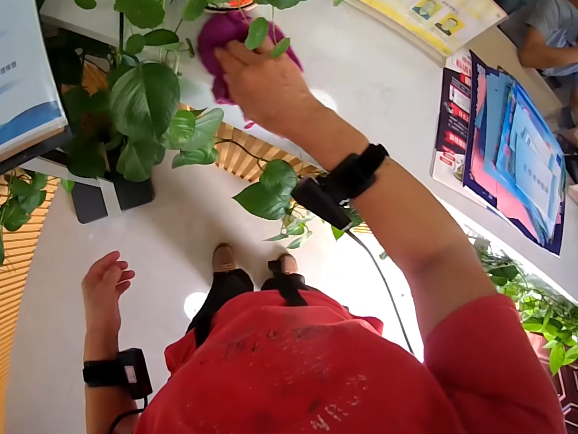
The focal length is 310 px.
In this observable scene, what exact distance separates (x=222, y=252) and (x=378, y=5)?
0.999 meters

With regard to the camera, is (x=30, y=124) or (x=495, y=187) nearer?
(x=30, y=124)

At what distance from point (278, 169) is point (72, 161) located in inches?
23.11

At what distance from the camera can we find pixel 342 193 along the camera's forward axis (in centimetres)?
31.4

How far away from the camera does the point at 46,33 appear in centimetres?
29.0

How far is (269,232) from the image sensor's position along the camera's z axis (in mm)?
1228

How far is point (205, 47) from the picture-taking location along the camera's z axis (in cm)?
31.2

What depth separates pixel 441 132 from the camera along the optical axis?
0.406 metres

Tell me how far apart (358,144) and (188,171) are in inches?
38.26

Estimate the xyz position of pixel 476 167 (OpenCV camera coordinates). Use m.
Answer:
(0.299, -0.068, 0.418)

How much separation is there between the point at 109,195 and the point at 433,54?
1.155m

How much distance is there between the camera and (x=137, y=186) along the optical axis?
1.088 m

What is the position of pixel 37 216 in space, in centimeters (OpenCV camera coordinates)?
(-106.7, 2.9, 99.5)

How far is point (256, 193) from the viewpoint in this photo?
0.645 metres

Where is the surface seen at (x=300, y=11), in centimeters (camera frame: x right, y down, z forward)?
(2.4, -29.1, 36.9)

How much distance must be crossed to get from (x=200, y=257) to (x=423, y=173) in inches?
40.28

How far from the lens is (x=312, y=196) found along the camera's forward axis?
12.78 inches

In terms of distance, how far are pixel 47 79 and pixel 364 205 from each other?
39.4 centimetres

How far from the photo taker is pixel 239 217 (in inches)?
47.26

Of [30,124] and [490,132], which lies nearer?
[30,124]
